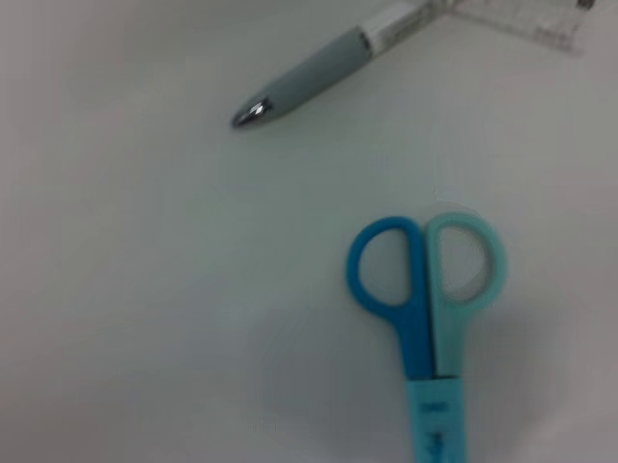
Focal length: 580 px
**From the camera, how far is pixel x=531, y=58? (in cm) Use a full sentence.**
In this image, the depth of pixel x=531, y=58 is roughly 20.9 cm.

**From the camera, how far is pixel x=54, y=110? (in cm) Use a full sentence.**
In this image, the depth of pixel x=54, y=110 is roughly 22.1 cm.

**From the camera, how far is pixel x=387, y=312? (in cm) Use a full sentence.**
In this image, the depth of pixel x=387, y=312 is roughly 20.1 cm.

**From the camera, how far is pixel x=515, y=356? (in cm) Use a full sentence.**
In this image, the depth of pixel x=515, y=356 is roughly 19.7 cm.

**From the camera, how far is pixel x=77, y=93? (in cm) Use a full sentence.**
In this image, the depth of pixel x=77, y=93 is roughly 22.1 cm.

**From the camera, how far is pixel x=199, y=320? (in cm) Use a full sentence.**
In this image, the depth of pixel x=199, y=320 is roughly 20.8 cm.

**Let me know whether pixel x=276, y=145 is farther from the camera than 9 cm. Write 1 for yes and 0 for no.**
1

